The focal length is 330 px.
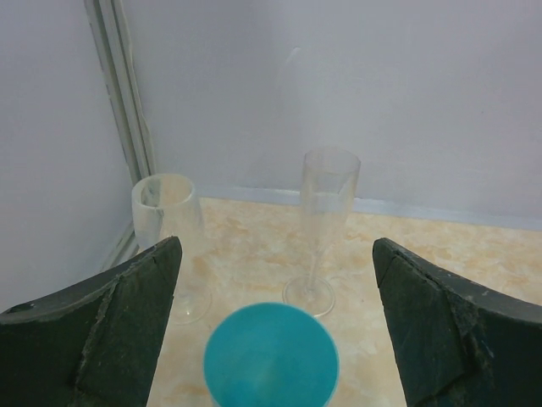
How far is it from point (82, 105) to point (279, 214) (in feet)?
1.088

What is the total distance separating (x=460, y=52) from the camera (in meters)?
0.447

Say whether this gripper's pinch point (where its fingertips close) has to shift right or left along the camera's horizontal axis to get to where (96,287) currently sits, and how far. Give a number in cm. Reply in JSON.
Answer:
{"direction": "left", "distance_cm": 5.0}

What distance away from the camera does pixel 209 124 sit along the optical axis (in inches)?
21.75

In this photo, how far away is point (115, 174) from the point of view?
1.767 feet

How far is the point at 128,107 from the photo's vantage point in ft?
1.693

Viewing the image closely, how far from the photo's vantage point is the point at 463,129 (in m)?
0.511

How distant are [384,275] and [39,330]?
11.4 centimetres

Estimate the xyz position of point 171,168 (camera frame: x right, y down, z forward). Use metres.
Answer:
(-0.192, -0.066, 0.611)

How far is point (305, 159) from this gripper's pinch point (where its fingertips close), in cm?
17.2

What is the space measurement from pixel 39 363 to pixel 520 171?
26.07 inches

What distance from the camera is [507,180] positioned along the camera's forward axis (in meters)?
0.552

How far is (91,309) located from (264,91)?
1.560 ft

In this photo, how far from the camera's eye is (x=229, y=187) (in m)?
0.619

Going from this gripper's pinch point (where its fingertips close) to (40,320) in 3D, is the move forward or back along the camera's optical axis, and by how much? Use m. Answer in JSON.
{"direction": "back", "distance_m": 0.086}

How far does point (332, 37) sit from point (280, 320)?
1.269 feet

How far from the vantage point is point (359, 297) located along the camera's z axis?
1.452ft

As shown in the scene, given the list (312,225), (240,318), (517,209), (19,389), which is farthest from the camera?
(517,209)

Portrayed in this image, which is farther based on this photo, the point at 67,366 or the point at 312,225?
the point at 312,225

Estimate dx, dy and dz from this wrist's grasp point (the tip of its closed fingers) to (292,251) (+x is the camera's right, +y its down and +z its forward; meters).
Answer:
(0.025, 0.052, 0.354)

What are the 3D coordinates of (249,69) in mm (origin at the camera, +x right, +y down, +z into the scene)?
(-39, -200, 493)

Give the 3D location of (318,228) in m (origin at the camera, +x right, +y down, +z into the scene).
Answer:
(0.044, 0.025, 0.339)

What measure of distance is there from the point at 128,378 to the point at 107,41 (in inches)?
19.60

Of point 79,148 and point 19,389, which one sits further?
point 79,148

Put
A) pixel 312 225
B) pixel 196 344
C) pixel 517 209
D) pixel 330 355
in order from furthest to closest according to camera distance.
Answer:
pixel 517 209 > pixel 196 344 > pixel 312 225 > pixel 330 355

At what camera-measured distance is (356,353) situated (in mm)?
380

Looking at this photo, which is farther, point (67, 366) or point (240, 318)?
point (240, 318)
